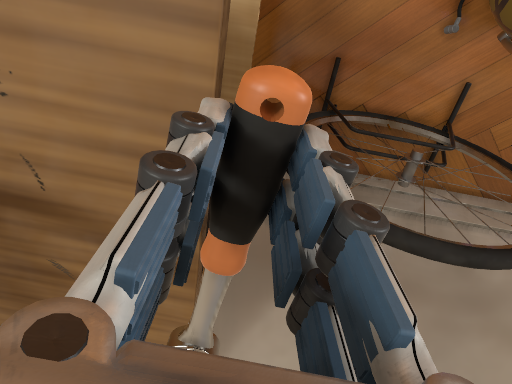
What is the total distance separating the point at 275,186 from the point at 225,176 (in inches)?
0.85

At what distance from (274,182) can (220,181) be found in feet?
0.076

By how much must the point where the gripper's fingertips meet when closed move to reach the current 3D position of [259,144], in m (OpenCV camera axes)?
(0.003, -0.014, -0.008)

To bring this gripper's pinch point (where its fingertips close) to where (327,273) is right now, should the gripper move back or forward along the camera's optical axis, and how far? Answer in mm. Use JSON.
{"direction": "back", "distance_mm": 43}

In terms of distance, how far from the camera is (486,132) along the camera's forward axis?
1177 millimetres

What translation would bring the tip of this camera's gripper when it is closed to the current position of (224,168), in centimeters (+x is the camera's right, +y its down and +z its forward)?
(-1.1, -0.6, 0.3)

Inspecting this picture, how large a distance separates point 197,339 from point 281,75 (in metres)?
0.160

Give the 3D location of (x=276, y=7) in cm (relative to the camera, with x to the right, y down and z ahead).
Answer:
(5.9, -52.9, 104.1)

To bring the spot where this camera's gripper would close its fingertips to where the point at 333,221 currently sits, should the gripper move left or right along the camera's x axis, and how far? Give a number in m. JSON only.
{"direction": "right", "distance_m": 0.024}

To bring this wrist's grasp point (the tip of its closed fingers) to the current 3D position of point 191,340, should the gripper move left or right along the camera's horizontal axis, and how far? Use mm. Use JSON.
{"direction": "left", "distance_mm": 36}

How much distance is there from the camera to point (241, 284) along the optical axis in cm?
82.9

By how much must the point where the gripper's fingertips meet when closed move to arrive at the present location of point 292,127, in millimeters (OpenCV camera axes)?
(16, -21, -11)

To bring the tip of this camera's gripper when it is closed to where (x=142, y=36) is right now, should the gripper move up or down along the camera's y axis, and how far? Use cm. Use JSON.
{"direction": "up", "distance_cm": 12.1}

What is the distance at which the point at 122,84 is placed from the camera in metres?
0.314

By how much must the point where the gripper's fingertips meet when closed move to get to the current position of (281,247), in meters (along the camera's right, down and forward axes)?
(0.012, 0.025, -0.011)

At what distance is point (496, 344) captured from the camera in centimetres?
80.4

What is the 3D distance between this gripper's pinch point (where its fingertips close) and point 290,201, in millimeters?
19

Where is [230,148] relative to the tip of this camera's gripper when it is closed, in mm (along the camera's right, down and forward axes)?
(-8, -14, -3)

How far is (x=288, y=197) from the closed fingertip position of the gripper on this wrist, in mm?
18

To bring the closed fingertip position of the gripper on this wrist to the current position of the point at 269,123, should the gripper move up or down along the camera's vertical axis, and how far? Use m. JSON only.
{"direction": "up", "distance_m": 0.022}
